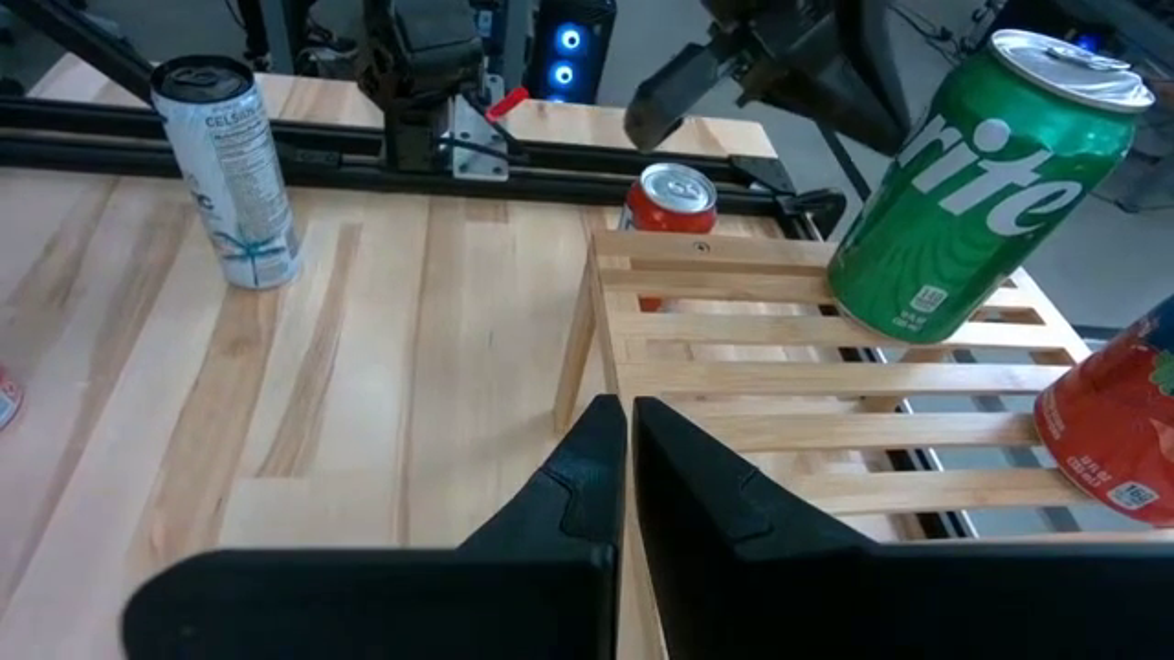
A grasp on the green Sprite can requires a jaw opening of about 61 mm.
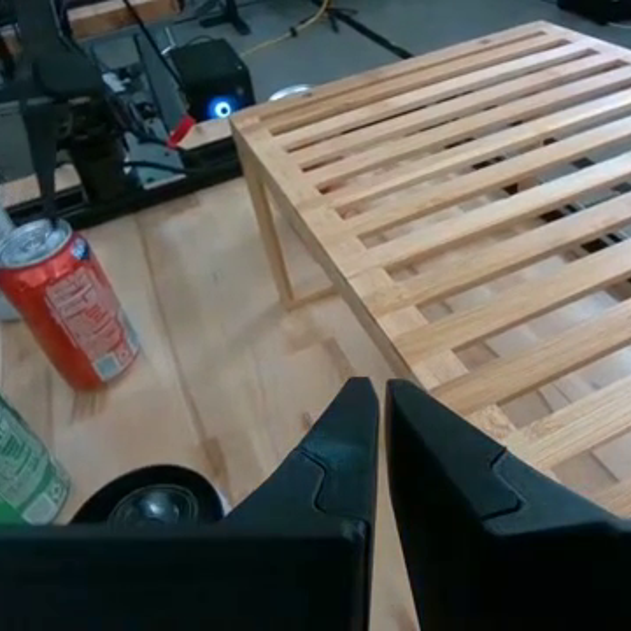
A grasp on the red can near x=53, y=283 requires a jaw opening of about 62 mm.
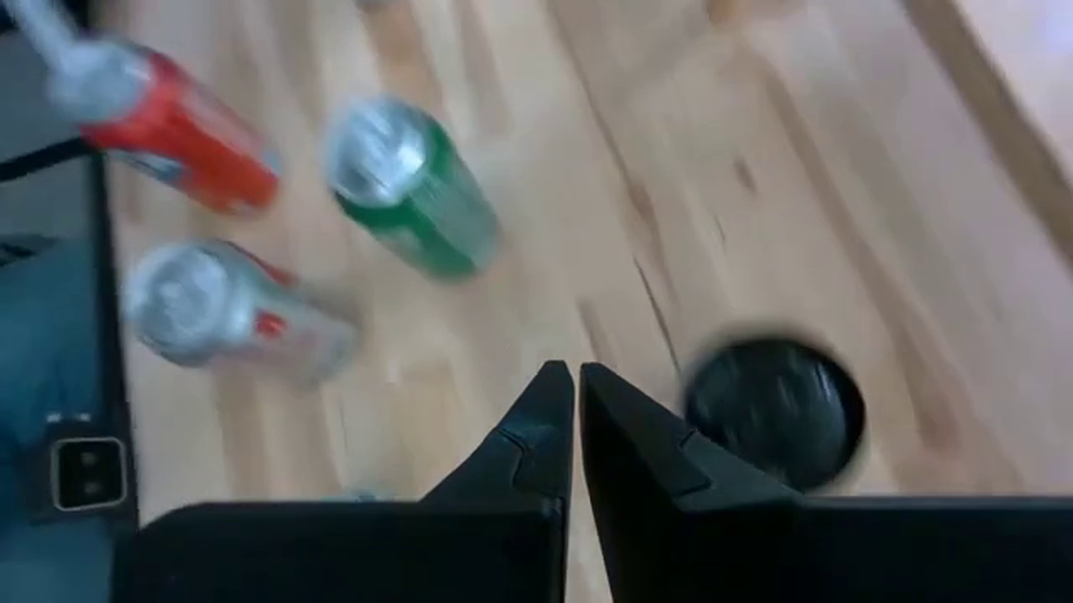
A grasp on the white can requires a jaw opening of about 51 mm.
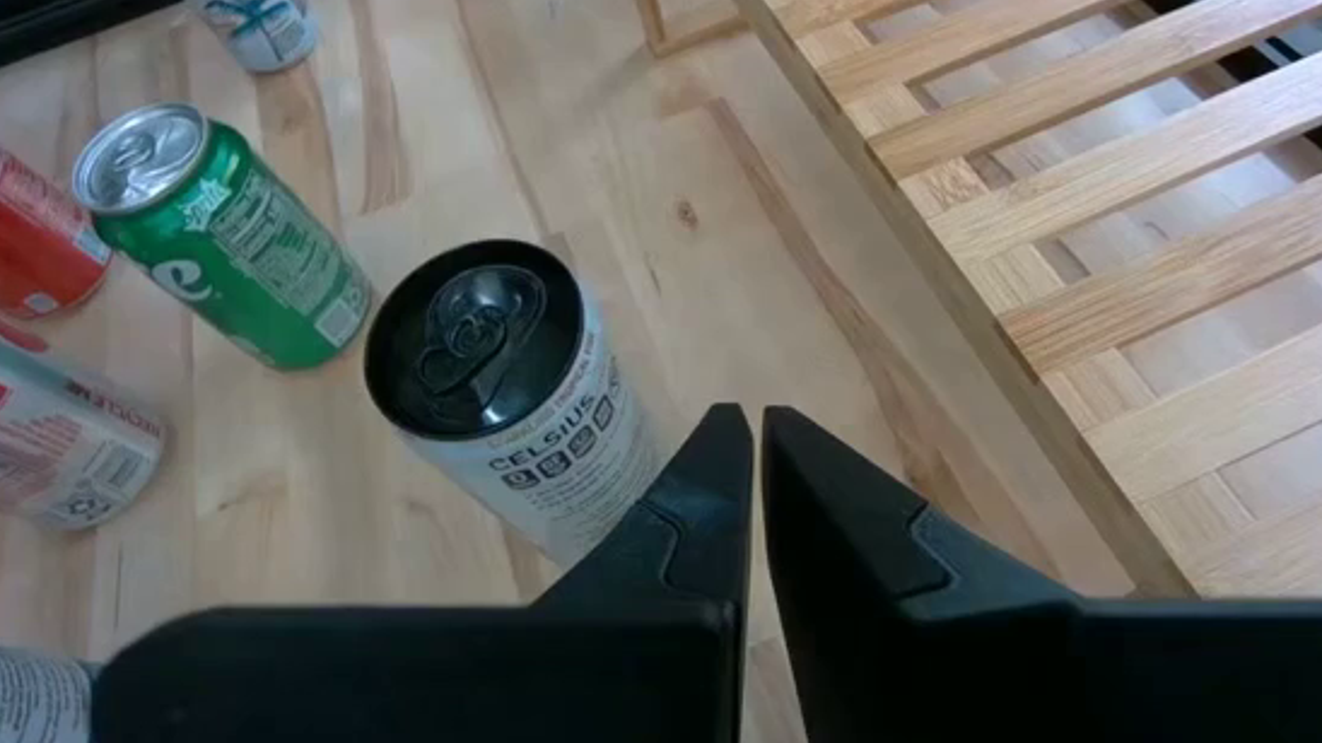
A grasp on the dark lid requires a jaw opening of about 54 mm.
